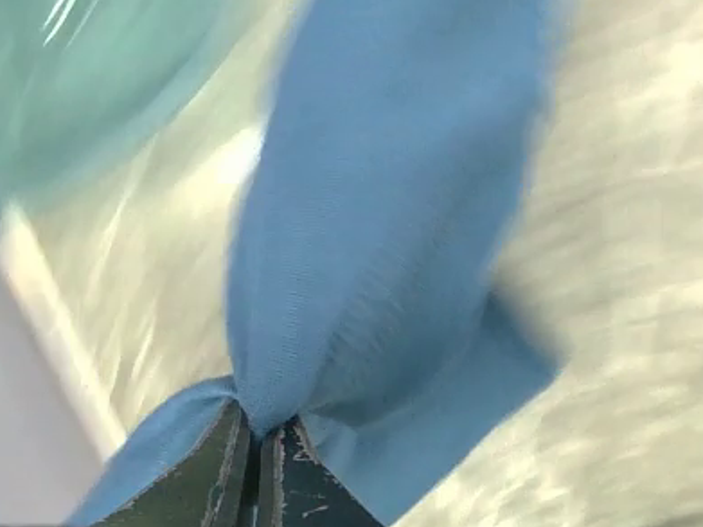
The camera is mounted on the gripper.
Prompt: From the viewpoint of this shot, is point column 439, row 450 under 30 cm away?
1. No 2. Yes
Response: 1

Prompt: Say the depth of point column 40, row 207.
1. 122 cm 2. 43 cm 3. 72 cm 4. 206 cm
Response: 2

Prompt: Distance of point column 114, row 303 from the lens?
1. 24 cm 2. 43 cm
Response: 2

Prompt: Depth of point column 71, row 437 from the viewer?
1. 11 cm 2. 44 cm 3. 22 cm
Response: 2

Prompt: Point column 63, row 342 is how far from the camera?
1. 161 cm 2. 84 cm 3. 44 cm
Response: 3

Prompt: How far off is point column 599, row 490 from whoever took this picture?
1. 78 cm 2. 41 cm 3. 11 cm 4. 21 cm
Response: 2

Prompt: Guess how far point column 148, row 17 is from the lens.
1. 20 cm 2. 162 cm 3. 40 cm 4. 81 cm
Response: 3

